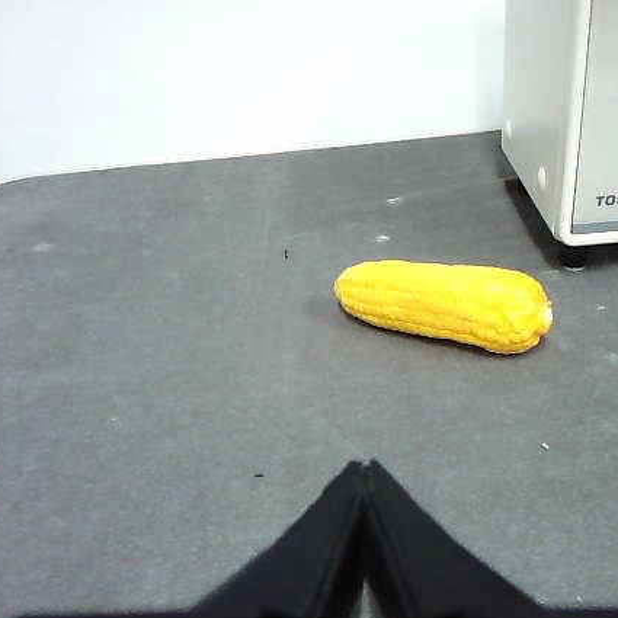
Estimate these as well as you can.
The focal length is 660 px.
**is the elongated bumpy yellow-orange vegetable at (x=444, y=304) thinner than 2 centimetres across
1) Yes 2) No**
2

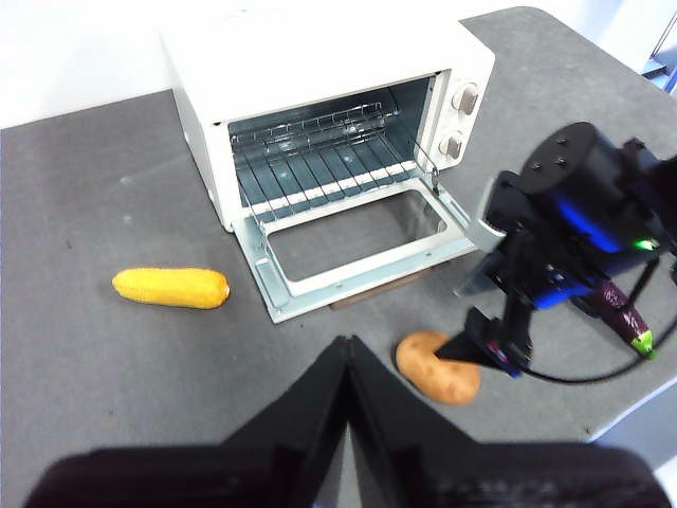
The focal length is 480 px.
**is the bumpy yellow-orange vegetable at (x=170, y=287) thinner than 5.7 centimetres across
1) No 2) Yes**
2

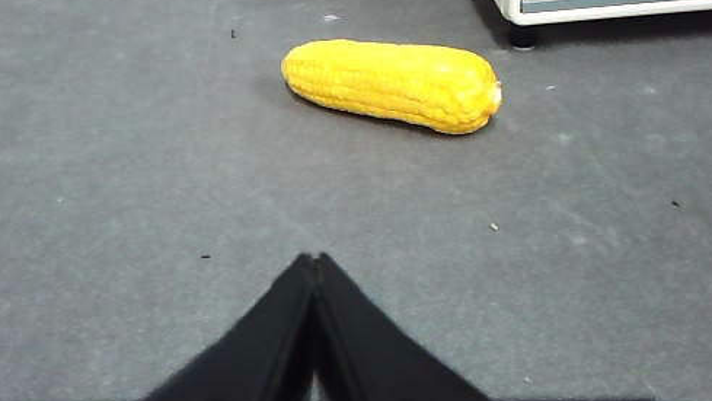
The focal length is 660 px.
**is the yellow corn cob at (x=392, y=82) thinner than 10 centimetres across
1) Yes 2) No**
1

